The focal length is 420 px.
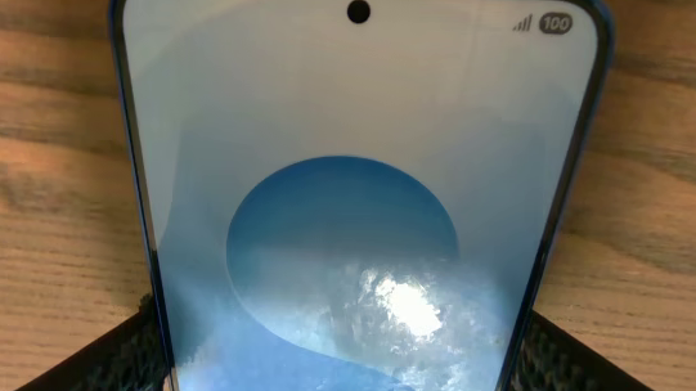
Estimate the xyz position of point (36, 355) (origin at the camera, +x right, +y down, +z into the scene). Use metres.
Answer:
(-0.079, 0.041, 0.104)

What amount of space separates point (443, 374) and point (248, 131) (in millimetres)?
65

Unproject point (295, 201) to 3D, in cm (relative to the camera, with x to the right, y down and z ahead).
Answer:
(-0.9, 0.1, 7.2)

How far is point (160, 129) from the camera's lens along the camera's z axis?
2.68 inches

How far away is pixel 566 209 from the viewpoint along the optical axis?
0.274ft

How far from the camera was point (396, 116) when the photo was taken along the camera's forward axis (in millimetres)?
66

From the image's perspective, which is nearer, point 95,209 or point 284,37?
point 284,37

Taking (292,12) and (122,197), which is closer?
(292,12)

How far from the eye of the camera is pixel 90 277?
93mm

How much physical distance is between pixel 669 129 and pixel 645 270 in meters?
0.032

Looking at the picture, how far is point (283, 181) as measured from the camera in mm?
71

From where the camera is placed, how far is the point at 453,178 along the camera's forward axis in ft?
0.232

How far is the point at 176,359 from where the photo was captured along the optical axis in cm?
9.0

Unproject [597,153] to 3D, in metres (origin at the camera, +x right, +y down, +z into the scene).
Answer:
(0.047, -0.008, 0.079)

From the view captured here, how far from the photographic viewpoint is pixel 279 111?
0.066 meters

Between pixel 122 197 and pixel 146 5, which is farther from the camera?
pixel 122 197

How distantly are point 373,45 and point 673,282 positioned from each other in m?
0.084

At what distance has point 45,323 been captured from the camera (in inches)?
3.91

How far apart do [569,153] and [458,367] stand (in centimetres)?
4.9

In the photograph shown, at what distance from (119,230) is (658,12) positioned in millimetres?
108

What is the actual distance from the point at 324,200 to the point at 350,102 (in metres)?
0.017
